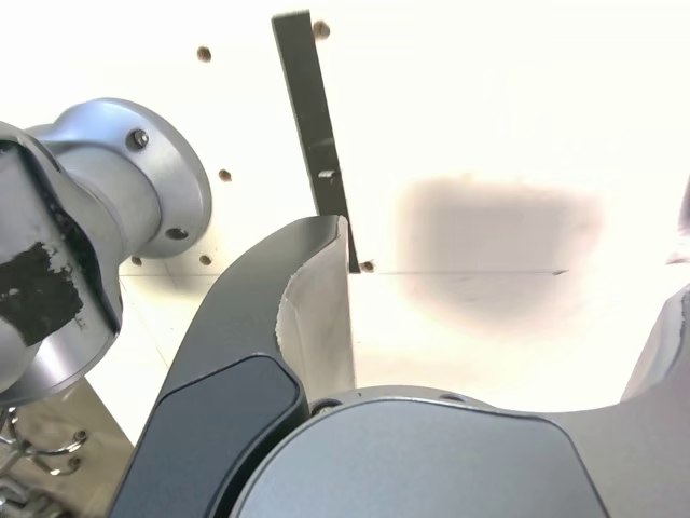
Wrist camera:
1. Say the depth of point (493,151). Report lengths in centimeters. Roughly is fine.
Somewhere near 21 centimeters.
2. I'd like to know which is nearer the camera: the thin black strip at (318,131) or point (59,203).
Point (59,203).
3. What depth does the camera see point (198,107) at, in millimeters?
About 234 millimeters from the camera.
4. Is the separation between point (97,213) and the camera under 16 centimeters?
No.
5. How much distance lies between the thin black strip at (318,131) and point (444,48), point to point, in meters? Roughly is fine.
My estimate is 0.07 meters.
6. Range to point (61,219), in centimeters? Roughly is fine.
Depth: 19 centimeters.
